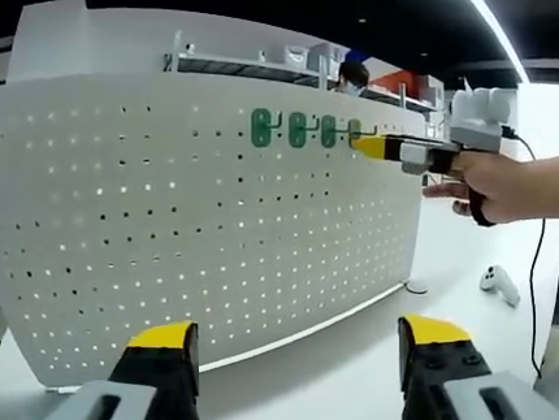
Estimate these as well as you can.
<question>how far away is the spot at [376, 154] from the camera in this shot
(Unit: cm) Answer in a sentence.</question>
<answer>The spot at [376, 154] has a depth from the camera of 33 centimetres.</answer>
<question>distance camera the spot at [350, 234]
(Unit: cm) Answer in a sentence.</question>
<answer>From the viewpoint of this photo, the spot at [350, 234] is 42 centimetres away.</answer>
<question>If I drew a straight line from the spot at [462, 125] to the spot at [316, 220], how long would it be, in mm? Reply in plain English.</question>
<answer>Straight-line distance, the spot at [462, 125] to the spot at [316, 220]: 228 millimetres.</answer>
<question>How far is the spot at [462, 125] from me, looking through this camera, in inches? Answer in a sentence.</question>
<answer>Measured from the camera, the spot at [462, 125] is 10 inches away.</answer>
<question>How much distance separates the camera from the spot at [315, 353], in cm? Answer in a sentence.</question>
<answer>The spot at [315, 353] appears at a camera distance of 37 centimetres.</answer>
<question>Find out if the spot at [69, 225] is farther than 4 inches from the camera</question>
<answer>Yes.</answer>
